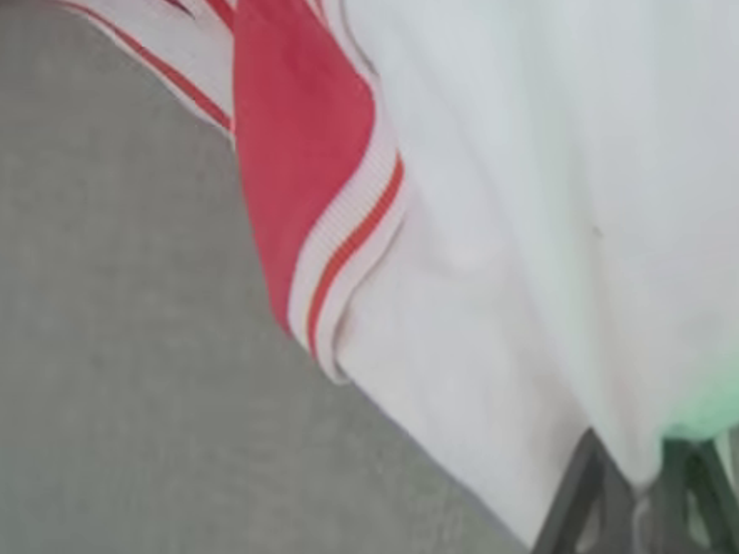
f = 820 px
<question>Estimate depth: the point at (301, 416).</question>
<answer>8.0 in</answer>
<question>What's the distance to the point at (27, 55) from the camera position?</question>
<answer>10.0 in</answer>
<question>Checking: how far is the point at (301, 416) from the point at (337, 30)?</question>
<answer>3.9 in</answer>
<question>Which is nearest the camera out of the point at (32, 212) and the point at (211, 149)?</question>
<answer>the point at (211, 149)</answer>
